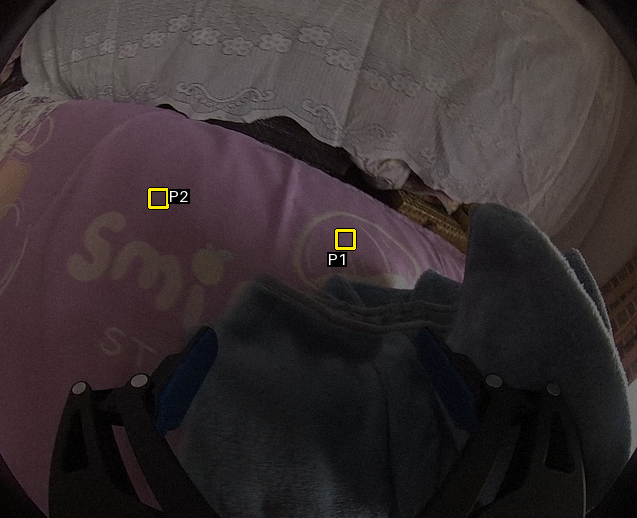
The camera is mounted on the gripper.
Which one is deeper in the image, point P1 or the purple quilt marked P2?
point P1
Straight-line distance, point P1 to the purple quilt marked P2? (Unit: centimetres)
21.1 cm
